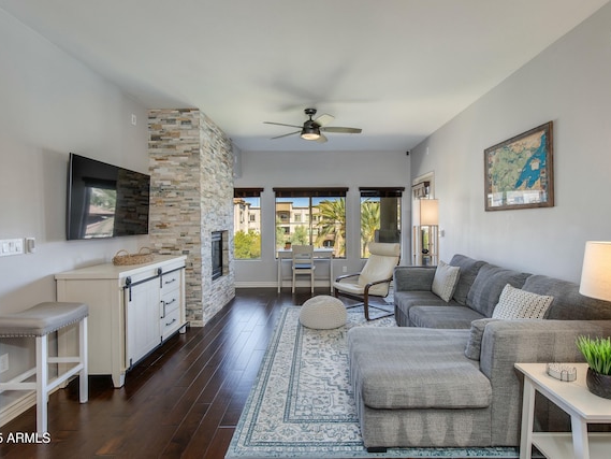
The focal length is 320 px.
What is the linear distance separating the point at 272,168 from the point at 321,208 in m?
1.30

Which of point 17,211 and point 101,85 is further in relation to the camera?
point 101,85

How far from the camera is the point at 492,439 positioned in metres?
1.76

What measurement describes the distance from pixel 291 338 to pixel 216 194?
2.44 meters

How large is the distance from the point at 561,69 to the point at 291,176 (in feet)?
15.4

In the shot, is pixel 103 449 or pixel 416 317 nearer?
pixel 103 449

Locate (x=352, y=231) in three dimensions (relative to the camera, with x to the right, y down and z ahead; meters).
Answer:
(0.99, 0.04, 6.62)

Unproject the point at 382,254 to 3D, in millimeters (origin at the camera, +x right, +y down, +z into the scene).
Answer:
(1220, 388, 4982)

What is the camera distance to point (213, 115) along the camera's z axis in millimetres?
4329

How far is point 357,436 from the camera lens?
1.92 m

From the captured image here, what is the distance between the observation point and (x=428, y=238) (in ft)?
18.4

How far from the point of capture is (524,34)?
95.2 inches

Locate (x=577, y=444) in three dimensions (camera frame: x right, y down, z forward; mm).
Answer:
(1192, 941, 1359)

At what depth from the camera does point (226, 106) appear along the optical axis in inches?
157

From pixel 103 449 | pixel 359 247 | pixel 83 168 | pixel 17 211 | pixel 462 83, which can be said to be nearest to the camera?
pixel 103 449

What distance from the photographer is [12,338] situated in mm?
2256

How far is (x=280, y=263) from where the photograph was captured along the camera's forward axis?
249 inches

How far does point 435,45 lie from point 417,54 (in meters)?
0.17

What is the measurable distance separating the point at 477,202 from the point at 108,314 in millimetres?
3970

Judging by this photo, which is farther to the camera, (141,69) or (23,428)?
(141,69)

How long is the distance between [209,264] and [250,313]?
0.92 meters

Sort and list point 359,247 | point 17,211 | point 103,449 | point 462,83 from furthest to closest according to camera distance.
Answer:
point 359,247, point 462,83, point 17,211, point 103,449

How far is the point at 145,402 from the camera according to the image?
241 centimetres
